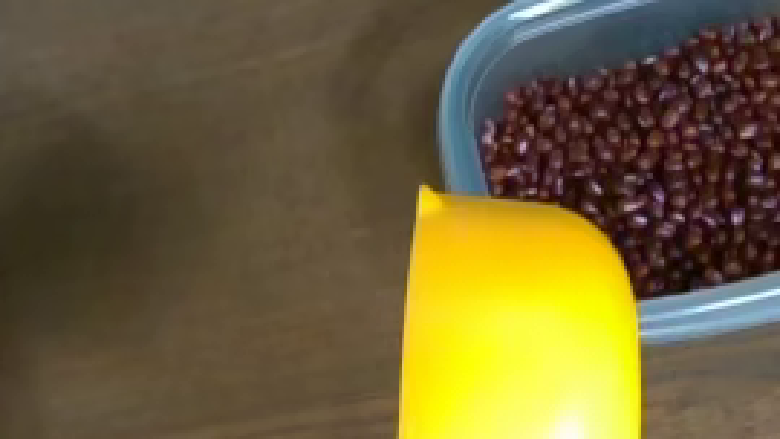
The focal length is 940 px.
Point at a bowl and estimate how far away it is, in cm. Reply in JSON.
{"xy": [599, 21], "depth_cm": 31.0}
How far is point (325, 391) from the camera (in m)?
0.352
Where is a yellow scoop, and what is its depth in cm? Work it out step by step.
Location: (521, 330)
Edges: (399, 410), (639, 424)
Apparent span = sqrt((639 - 399)**2 + (424 - 410)**2) = 240 px
Actual span ~ 2.6 cm
Depth = focal length * actual span / apparent span = 940 * 2.6 / 240 = 10.2 cm
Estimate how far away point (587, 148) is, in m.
0.320
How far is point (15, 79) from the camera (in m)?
0.404
